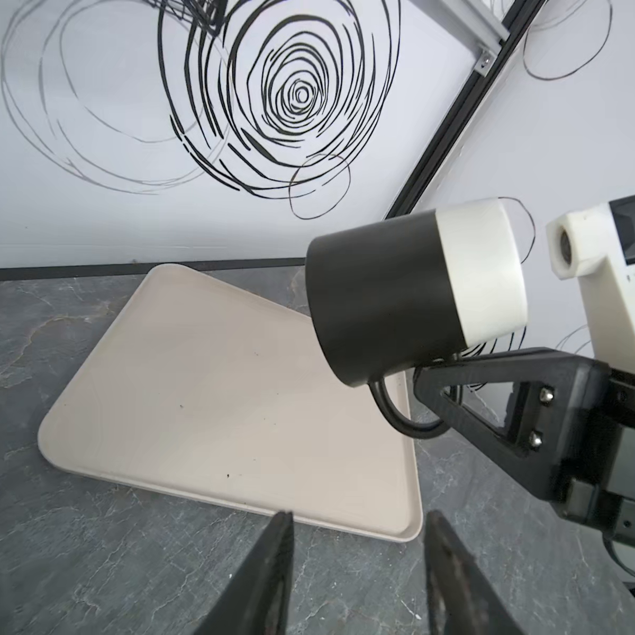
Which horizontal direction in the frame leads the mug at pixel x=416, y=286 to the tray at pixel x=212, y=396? left
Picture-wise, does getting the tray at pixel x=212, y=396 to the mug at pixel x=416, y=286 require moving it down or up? up
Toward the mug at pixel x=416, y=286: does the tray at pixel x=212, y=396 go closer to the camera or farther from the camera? closer
